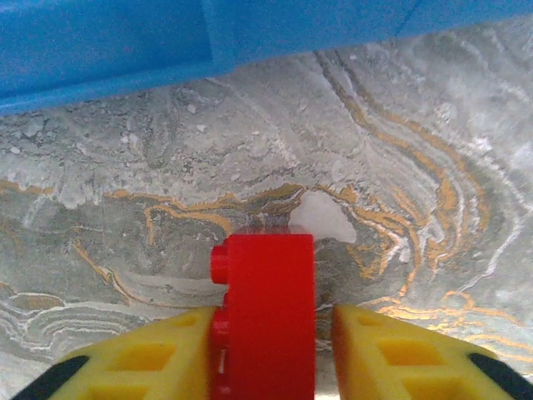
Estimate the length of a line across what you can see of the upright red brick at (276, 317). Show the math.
Actual span ~ 2.5 cm
Edge pixels: (212, 317), (315, 317)
Apparent span = 315 - 212 = 103 px
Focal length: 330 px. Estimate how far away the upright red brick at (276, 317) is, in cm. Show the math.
Depth = focal length * actual span / apparent span = 330 * 2.5 / 103 = 8.0 cm
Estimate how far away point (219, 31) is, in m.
0.061
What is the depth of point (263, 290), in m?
0.073
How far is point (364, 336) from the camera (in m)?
0.070
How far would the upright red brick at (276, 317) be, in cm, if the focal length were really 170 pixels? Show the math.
Depth = focal length * actual span / apparent span = 170 * 2.5 / 103 = 4.1 cm
